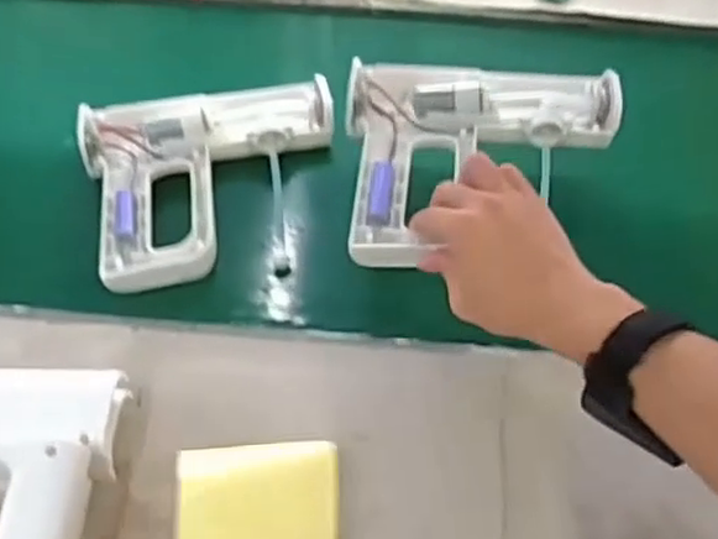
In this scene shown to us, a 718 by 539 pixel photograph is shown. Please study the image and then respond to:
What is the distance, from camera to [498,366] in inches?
22.85

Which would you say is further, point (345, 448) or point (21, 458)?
point (345, 448)

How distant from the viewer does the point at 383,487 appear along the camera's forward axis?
546 mm

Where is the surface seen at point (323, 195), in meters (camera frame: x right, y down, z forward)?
(-0.033, -0.068, 0.762)

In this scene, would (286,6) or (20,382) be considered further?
(286,6)

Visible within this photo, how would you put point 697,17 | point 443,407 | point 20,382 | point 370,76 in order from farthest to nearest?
point 697,17
point 370,76
point 443,407
point 20,382

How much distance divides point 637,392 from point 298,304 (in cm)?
35.3

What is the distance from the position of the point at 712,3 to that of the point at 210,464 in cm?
67.8

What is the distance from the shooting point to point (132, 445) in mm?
551

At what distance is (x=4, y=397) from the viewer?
0.512m

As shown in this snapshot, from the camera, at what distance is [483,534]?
0.515m

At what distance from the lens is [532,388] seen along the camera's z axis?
56.3 cm

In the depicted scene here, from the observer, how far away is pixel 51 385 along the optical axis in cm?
51.8

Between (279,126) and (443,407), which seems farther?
(279,126)

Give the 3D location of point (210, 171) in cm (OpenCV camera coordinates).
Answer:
(-12.5, -8.3, 69.4)

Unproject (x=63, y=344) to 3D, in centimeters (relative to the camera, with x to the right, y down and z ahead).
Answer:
(-20.8, 5.3, 58.0)

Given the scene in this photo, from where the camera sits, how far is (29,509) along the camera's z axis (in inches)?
17.49

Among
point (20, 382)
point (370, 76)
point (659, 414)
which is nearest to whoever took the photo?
point (659, 414)

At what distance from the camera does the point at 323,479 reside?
51.2 centimetres

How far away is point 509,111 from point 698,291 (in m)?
0.843

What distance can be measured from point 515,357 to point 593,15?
1.440 ft

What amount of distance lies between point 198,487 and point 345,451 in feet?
0.376

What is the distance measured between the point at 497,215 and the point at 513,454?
0.524 feet
